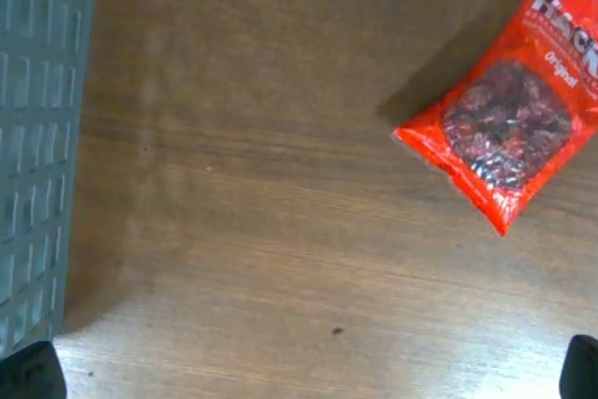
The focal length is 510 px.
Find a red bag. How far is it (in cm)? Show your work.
Position in the image: (500, 133)
Endpoints: (487, 55), (582, 143)
Size in pixels = sqrt((582 - 487)**2 + (143 - 55)**2) = 129 px
True size ~ 9.3 cm
Distance from the camera = focal length * true size / size in pixels = 510 * 9.3 / 129 = 36.8 cm
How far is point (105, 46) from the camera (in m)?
0.38
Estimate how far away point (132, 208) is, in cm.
39.7
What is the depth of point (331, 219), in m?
0.40
